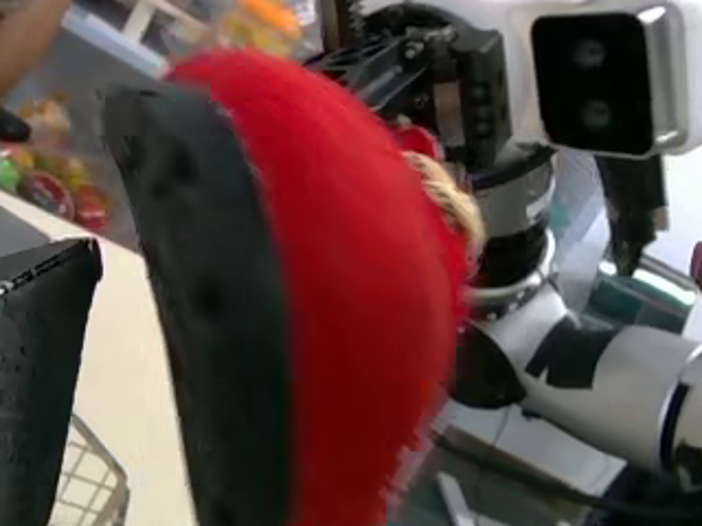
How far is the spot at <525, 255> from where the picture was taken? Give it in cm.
about 38.7 cm

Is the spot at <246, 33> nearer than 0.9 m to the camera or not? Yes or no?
no

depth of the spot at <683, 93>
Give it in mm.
about 227 mm

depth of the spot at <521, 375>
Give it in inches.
about 17.0 in

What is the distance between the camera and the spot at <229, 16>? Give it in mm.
about 1565 mm

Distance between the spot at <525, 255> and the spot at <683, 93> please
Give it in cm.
about 16.6 cm

